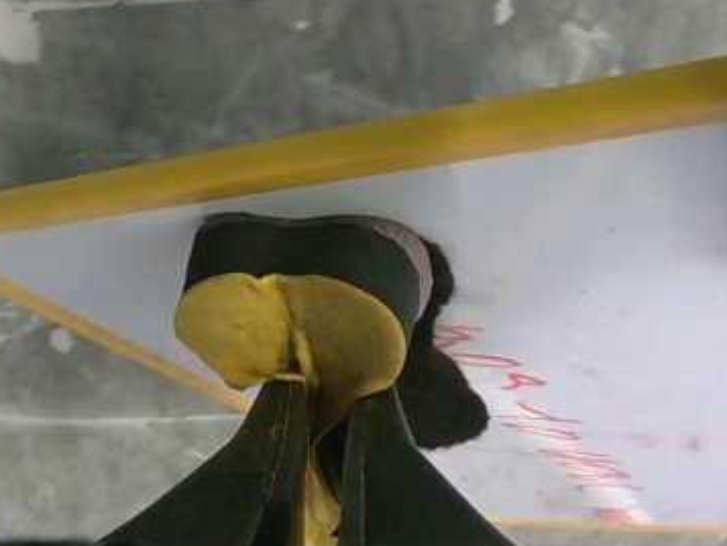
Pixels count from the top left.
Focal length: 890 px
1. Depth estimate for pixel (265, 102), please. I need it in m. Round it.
Around 0.21 m
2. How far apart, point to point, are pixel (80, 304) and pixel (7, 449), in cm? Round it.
Around 9 cm
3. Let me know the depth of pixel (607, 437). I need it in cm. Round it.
Around 17 cm
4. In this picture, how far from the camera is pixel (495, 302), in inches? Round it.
Around 6 in
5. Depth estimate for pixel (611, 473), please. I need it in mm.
Around 187 mm
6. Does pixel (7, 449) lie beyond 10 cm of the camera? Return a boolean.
True
